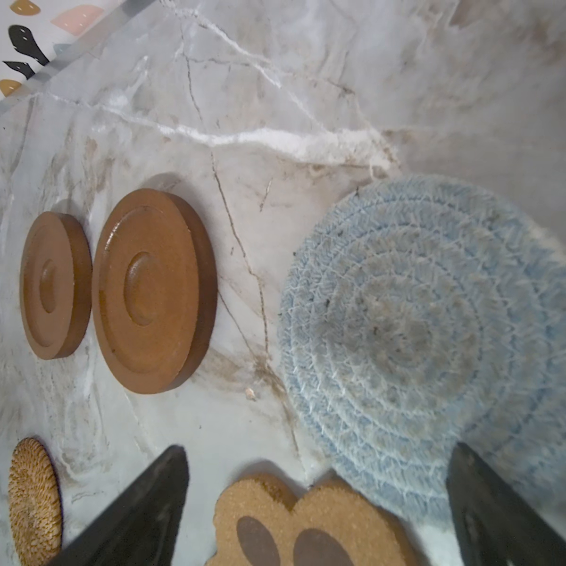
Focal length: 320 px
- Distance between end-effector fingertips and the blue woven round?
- 5.1 cm
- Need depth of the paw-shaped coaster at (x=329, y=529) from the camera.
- 11.9 cm
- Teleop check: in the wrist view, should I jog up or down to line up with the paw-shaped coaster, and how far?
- down by 4.3 cm
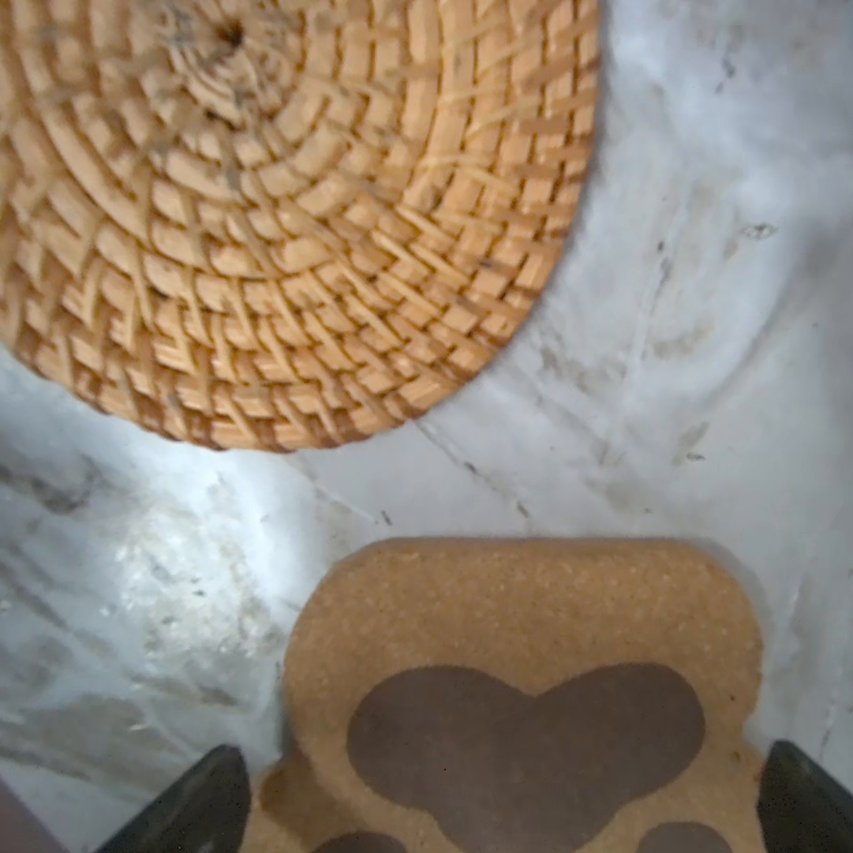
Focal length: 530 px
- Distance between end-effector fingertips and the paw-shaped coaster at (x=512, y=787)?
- 1.1 cm
